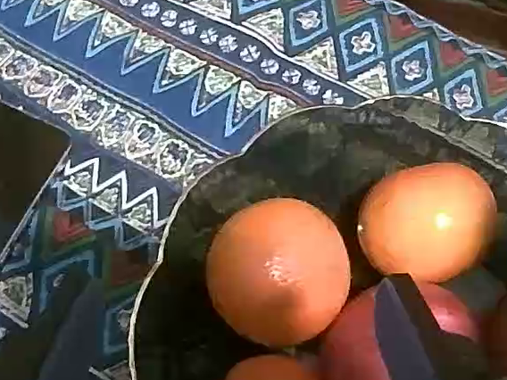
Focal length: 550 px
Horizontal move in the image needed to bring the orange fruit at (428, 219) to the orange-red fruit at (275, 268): left.
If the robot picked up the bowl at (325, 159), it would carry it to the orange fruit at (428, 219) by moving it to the right in the frame.
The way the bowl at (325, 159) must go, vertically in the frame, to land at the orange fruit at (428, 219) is down.
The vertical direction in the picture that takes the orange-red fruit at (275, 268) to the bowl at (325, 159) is up.
